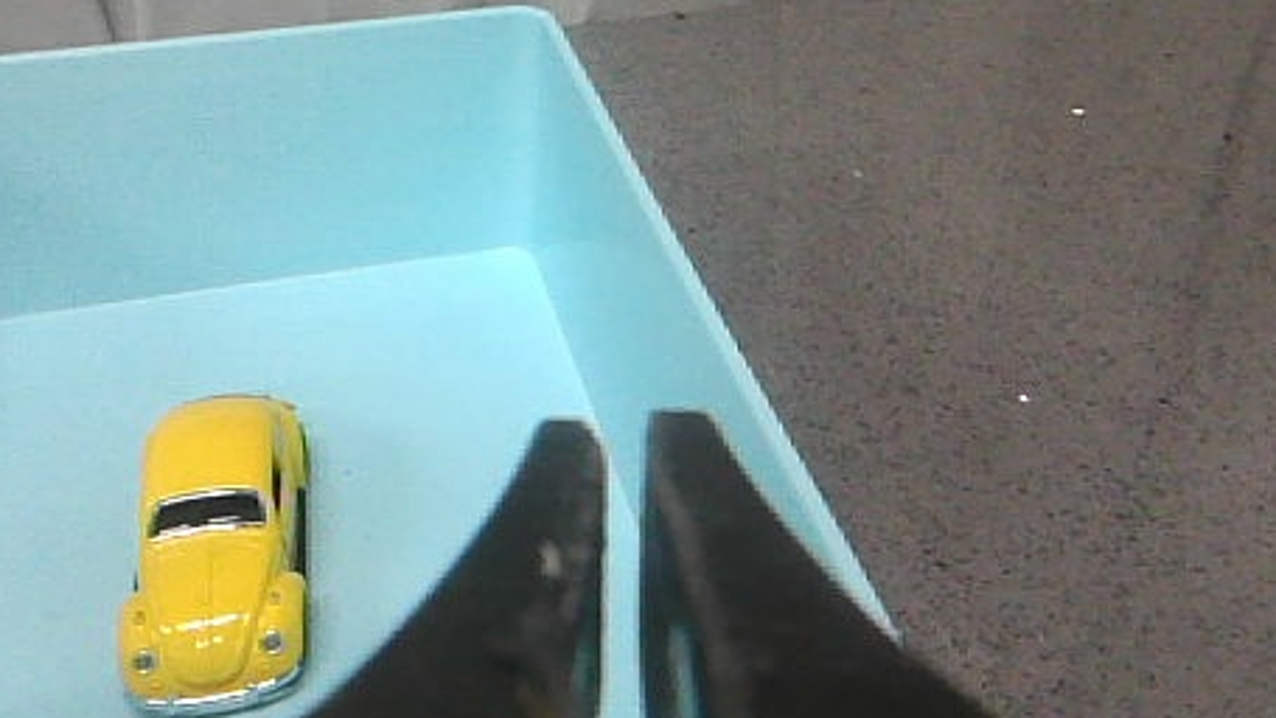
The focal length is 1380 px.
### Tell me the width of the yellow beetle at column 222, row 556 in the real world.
4.3 cm.

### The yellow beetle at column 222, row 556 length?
8.5 cm.

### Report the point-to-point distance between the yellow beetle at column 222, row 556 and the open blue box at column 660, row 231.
14.4 cm.

